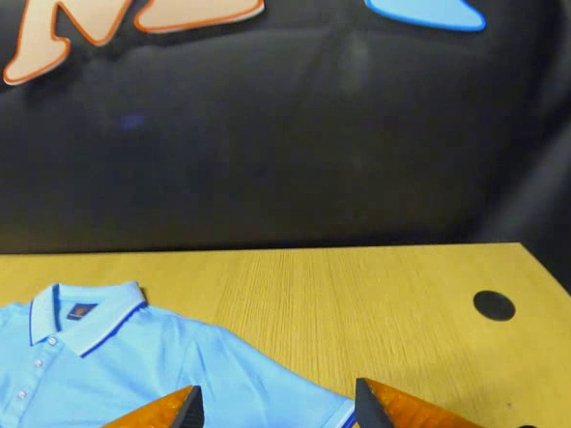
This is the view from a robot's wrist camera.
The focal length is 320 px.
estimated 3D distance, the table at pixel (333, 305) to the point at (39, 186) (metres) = 0.448
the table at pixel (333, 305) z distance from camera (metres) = 0.296
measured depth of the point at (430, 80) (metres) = 0.322
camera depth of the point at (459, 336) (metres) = 0.240
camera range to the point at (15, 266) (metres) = 0.385
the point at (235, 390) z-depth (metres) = 0.206
